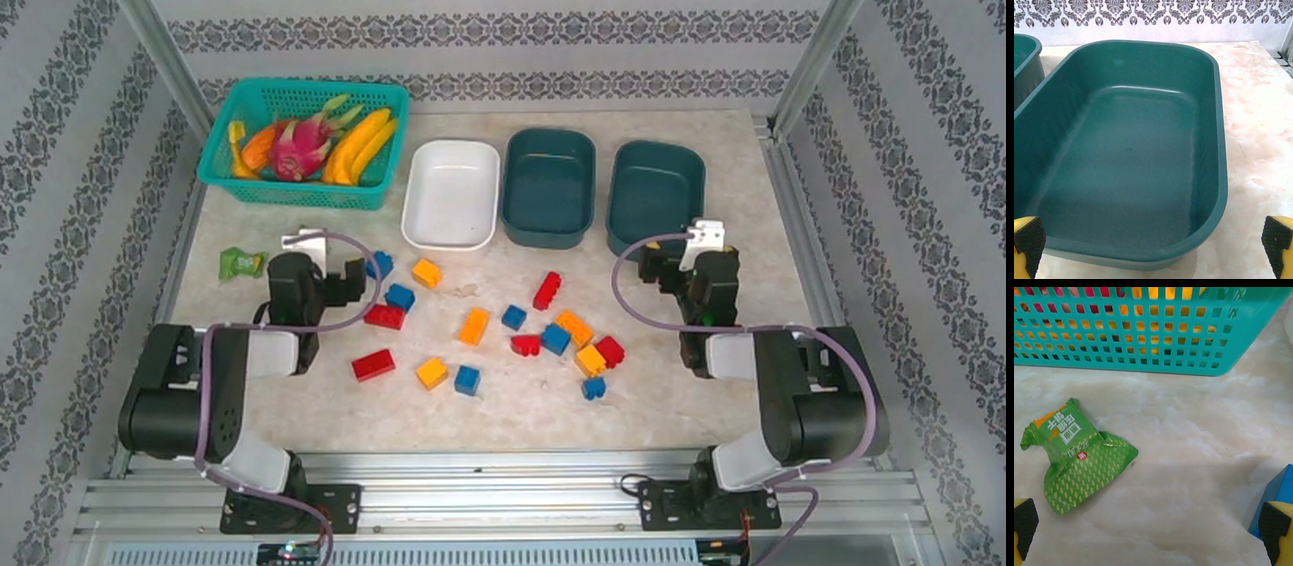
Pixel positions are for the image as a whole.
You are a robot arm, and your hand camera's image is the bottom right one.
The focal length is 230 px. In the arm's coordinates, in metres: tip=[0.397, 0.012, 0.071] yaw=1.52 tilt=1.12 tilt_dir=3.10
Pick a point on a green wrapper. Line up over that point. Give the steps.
Green wrapper: at (1074, 455)
Spot straight below the gripper: (1147, 542)
Gap right in the image ≈ -0.052 m
Gap up in the image ≈ 0.052 m
Image right, in the arm's axes = (cos(yaw), sin(yaw)) = (cos(1.52), sin(1.52)) = (0.051, 0.999)
Image up, in the arm's axes = (-sin(yaw), cos(yaw)) = (-0.999, 0.051)
Move = gap right × image right + gap up × image up = -0.052 × (0.051, 0.999) + 0.052 × (-0.999, 0.051) = (-0.055, -0.049) m
New position = tip + move = (0.397, 0.012) + (-0.055, -0.049) = (0.342, -0.037) m
Distance to move = √((-0.055)² + (-0.049)²) = 0.074 m
Lined up to begin with (within 0.02 m)? 0.074 ≥ 0.02, so no
